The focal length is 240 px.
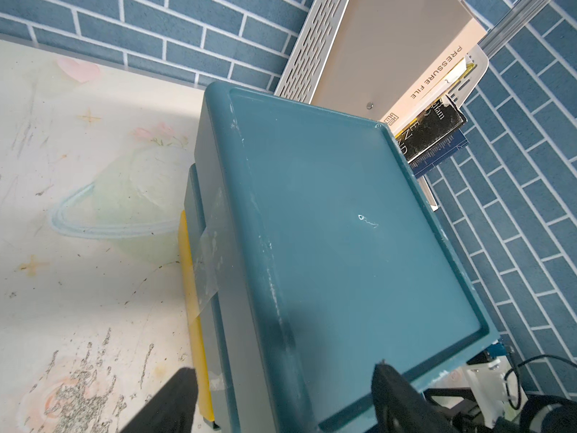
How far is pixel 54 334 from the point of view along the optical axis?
0.775 ft

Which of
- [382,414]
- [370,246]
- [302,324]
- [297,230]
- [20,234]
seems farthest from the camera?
[20,234]

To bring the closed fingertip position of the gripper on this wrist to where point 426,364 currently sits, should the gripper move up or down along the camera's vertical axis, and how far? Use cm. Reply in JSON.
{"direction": "down", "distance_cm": 2.6}

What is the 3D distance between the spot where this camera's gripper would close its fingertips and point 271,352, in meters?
0.011

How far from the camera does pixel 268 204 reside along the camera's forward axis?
0.143m

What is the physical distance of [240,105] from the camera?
0.170m

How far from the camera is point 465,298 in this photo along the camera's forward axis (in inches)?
7.46

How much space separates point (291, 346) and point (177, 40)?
0.535m

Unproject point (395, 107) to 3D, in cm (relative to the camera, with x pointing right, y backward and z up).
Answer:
(12.6, -29.6, 11.9)

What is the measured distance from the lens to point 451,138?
514 millimetres

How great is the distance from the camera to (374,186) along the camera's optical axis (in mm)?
201

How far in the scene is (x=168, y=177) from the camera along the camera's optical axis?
0.374 m

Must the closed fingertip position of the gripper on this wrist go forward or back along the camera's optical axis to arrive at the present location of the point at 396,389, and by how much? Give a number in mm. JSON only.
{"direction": "back", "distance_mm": 17}

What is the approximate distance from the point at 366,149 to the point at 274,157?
10.1 centimetres

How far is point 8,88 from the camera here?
1.093ft

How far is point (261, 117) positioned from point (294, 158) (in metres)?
0.036

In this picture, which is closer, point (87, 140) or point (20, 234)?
point (20, 234)

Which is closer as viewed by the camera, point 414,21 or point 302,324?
point 302,324

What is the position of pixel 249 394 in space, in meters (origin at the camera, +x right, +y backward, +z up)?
(-0.020, -0.120, -0.086)

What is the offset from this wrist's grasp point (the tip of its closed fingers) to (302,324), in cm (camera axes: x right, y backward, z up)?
(0.8, -2.3, 0.7)

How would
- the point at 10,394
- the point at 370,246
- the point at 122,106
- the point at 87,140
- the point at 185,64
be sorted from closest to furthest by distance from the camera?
the point at 370,246
the point at 10,394
the point at 87,140
the point at 122,106
the point at 185,64

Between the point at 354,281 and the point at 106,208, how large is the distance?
0.329 metres

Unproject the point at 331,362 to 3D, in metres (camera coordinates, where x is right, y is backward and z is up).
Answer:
(0.020, -0.111, -0.065)

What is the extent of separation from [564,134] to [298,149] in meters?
0.678

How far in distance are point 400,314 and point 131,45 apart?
0.567 m

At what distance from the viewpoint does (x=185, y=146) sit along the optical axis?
41.7 cm

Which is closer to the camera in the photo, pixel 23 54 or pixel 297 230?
pixel 297 230
